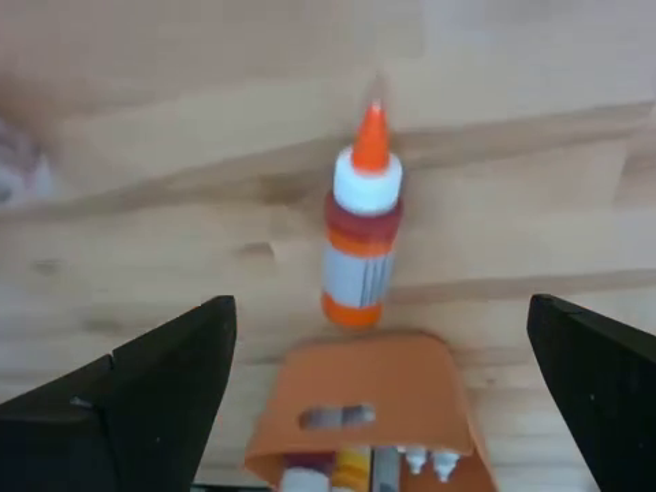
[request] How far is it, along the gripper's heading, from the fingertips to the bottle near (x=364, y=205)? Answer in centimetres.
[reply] 7.9 cm.
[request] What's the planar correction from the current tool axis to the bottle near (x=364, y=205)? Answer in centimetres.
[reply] Left 0.6 cm, then up 0.7 cm.
